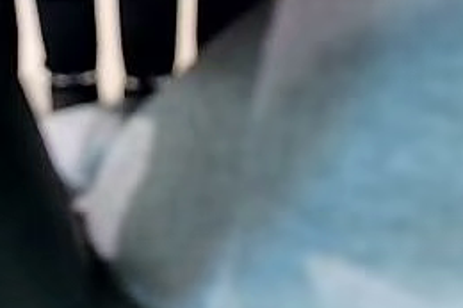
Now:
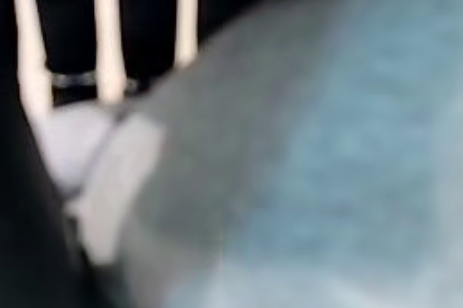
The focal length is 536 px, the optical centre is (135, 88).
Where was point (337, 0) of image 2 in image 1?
moved
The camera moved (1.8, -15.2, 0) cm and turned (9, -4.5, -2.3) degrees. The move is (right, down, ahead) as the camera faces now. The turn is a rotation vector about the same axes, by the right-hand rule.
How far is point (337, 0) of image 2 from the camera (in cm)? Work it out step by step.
Match in image 1: it moved, so can't triangulate
Depth ≈ 7.7 cm
